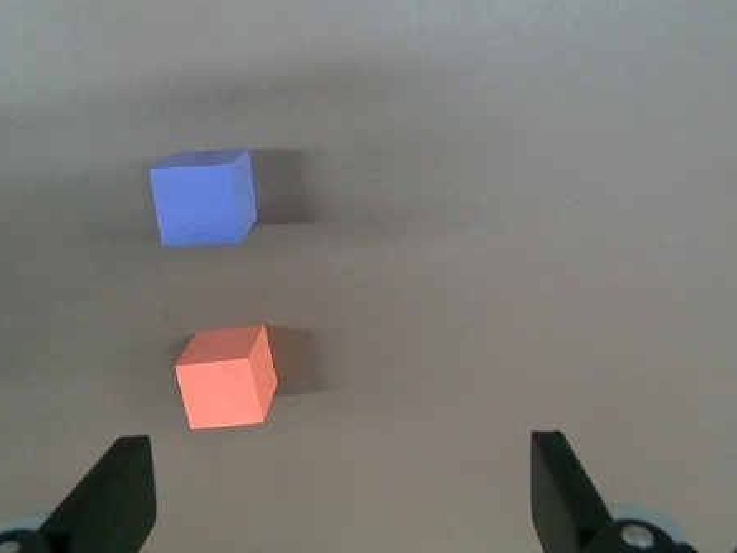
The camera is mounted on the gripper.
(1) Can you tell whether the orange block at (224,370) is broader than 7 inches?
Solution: no
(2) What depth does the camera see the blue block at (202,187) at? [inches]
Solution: 18 inches
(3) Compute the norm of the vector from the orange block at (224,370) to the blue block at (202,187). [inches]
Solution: 6 inches
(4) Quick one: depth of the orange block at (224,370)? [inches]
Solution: 20 inches
